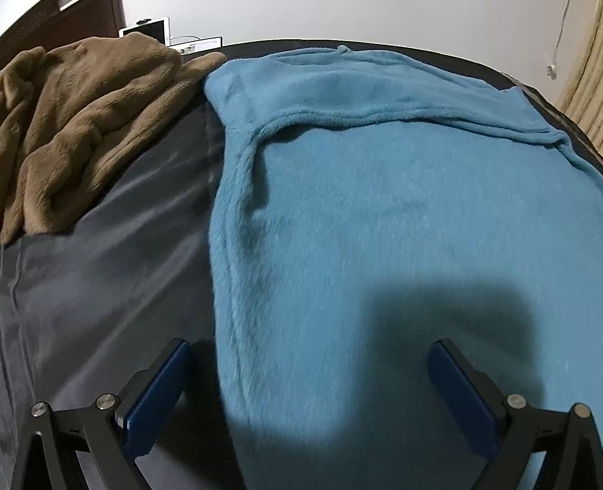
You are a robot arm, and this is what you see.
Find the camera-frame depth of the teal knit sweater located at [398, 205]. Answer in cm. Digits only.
15.8

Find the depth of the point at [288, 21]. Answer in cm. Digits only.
77.6

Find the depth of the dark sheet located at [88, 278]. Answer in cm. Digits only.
12.8

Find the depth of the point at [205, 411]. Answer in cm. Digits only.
9.5

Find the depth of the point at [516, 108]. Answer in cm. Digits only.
27.2

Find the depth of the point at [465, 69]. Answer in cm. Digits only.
43.5

